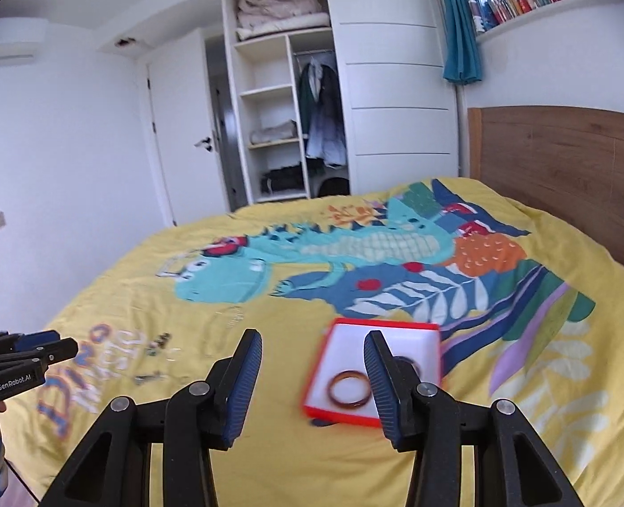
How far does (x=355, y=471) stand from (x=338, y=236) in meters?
0.77

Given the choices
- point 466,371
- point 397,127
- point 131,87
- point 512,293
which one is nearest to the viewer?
point 466,371

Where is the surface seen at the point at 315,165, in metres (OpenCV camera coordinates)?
(0.023, -0.581, 1.764)

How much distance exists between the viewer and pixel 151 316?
25.84 inches

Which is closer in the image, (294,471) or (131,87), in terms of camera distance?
(294,471)

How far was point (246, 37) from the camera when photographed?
1.39m

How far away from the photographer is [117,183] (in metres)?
1.83

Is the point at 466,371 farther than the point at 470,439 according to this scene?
Yes

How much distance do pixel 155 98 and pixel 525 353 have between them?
2911mm

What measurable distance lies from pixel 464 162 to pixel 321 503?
1.85 m

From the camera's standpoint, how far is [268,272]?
2.623 ft

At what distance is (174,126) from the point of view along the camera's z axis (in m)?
1.98

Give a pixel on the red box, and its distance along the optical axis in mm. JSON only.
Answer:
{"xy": [395, 326], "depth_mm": 489}

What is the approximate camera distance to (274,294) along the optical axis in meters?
0.69

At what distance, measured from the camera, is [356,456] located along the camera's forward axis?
297 mm

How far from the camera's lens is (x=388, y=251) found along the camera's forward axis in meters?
0.81

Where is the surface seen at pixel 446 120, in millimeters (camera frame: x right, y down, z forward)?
(851, -862, 1460)

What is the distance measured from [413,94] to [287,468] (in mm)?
1822
